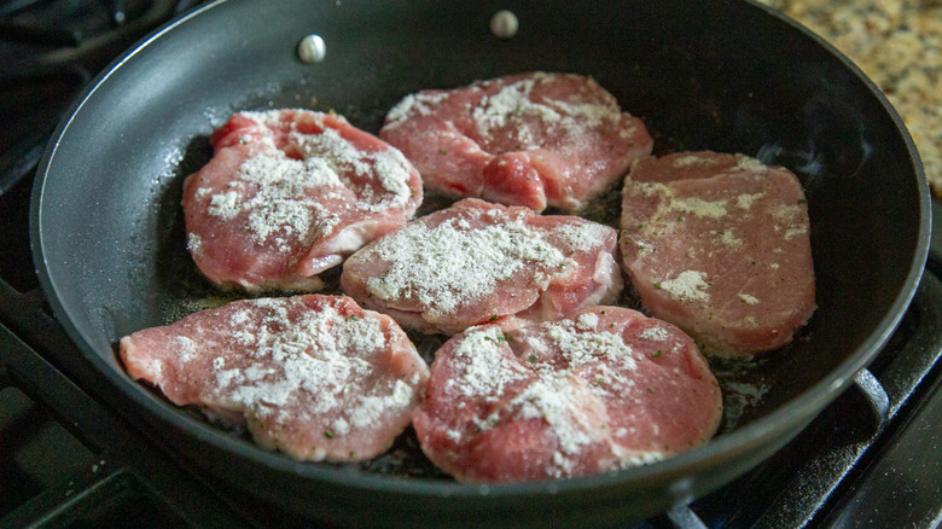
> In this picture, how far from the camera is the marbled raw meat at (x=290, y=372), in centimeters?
35.9 cm.
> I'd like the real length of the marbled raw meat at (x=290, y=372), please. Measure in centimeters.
10.0 cm.
